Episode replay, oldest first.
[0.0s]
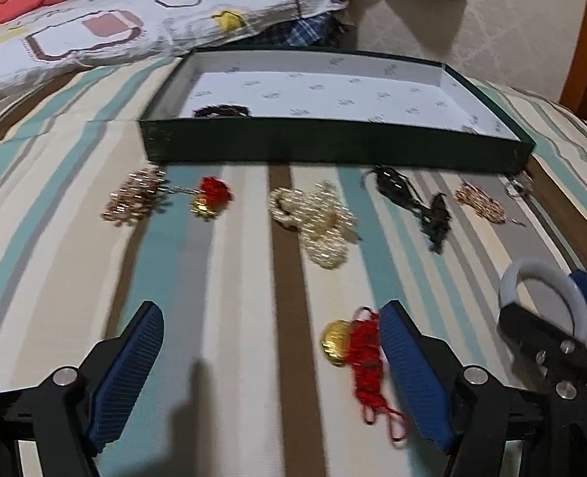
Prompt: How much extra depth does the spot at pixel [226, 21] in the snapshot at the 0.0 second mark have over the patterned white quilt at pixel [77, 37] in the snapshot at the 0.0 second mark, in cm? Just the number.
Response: 17.8

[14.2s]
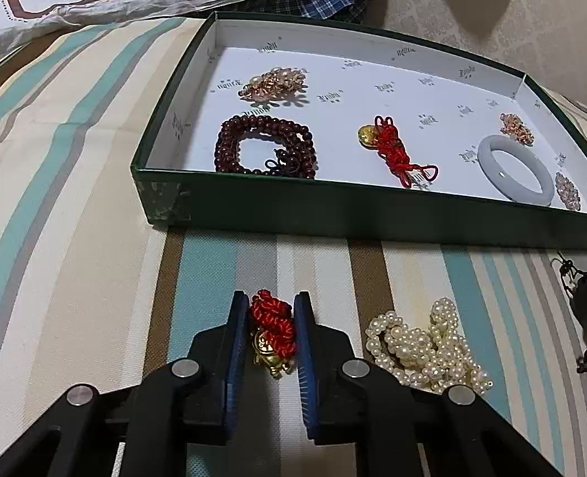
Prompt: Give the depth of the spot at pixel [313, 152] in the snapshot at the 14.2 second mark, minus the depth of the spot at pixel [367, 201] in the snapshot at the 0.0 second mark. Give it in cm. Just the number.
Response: -4.3

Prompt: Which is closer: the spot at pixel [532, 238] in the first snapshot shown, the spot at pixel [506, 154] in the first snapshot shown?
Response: spot at pixel [532, 238] in the first snapshot shown

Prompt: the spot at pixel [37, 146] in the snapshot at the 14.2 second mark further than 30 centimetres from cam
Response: No.

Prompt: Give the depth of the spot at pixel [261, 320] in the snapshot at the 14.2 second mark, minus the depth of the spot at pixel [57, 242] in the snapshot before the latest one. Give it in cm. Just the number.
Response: -5.8

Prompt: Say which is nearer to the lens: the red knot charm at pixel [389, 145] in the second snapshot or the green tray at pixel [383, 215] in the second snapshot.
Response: green tray

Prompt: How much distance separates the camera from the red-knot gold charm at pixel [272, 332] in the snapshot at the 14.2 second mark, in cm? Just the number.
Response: 11.8

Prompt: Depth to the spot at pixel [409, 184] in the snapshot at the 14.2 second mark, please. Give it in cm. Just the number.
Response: 18.6

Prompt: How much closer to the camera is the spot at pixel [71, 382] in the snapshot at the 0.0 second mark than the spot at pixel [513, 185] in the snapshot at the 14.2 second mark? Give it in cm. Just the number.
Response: 12.8

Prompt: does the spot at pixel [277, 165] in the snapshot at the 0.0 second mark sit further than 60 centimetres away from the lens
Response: No.

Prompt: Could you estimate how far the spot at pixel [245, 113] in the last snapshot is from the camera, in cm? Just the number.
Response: 20.8

